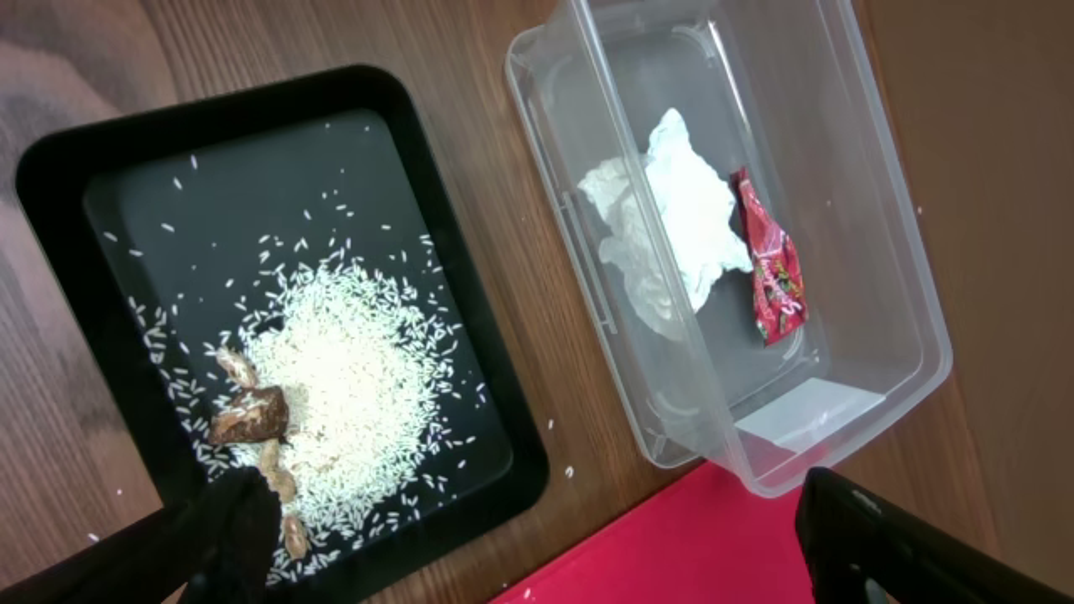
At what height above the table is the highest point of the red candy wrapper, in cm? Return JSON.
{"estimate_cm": 2.0}

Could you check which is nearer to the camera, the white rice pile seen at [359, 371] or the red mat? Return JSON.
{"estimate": "white rice pile"}

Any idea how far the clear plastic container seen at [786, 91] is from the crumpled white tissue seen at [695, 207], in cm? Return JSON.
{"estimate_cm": 11.6}

